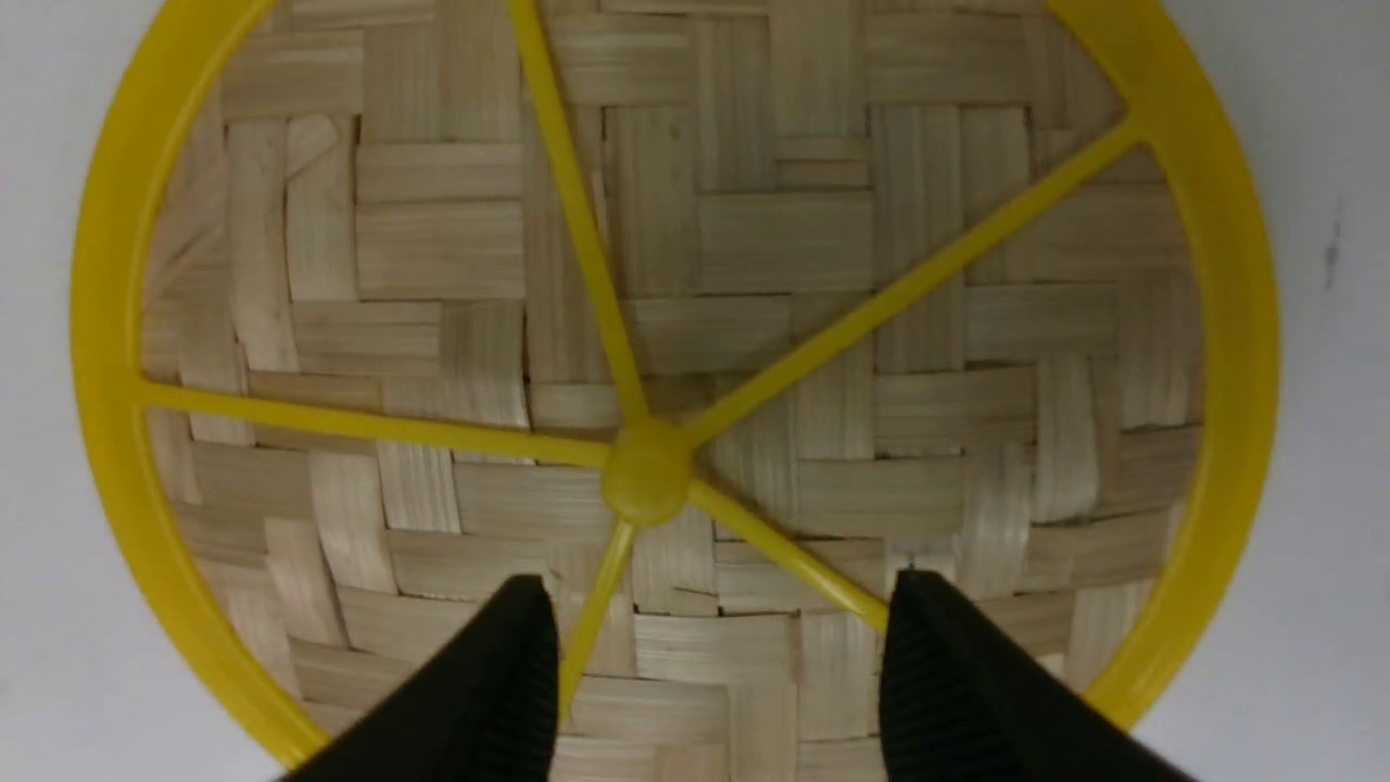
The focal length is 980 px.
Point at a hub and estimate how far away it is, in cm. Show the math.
Location: (648, 470)
Edge pixels: (632, 523), (665, 423)
Apparent span = √((665 - 632)² + (523 - 423)²) = 105 px
Physical span ≈ 1.9 cm
Depth = focal length · physical span / apparent span = 980 · 1.9 / 105 = 17.7 cm
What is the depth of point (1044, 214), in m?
0.17
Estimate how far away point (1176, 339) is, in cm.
18.1
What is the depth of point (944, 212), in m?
0.17
